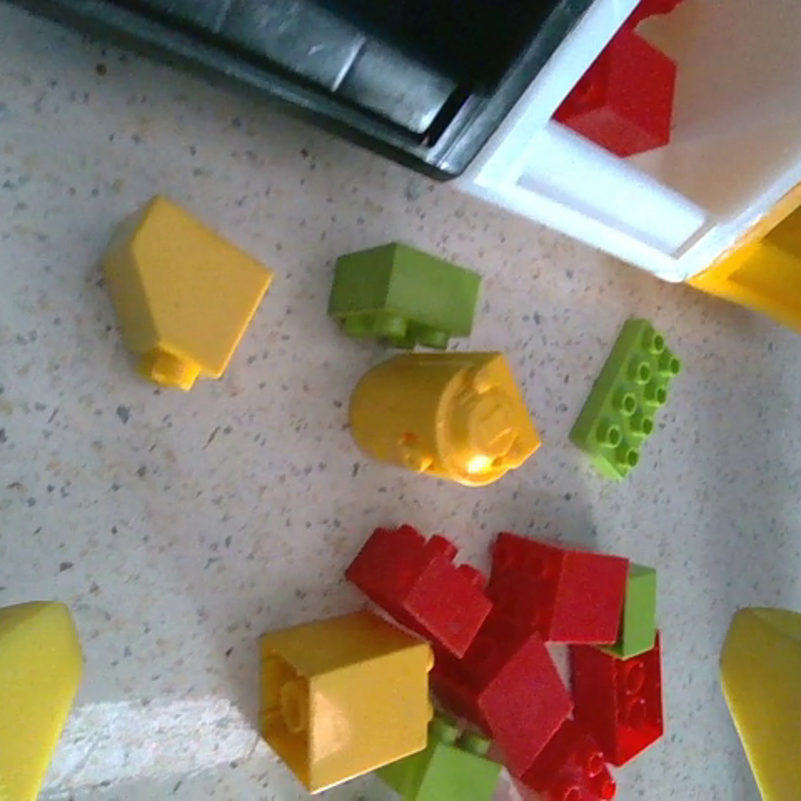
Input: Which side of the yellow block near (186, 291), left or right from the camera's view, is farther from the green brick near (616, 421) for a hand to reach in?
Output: left
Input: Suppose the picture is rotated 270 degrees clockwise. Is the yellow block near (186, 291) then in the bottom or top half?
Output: bottom
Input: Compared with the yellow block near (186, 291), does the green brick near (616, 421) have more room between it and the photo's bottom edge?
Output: no
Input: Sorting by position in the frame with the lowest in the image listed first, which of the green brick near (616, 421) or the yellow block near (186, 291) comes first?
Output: the green brick
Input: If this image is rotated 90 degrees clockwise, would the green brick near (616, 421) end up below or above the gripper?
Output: below
